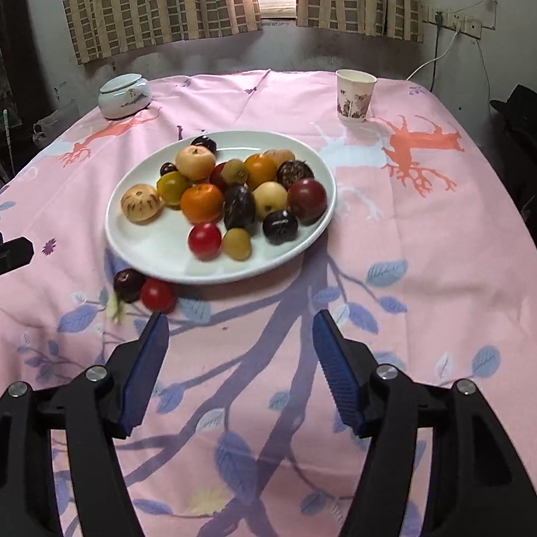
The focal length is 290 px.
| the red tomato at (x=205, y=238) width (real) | 3.0 centimeters |
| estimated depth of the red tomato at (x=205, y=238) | 25.3 centimeters |
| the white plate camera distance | 28.9 centimeters |
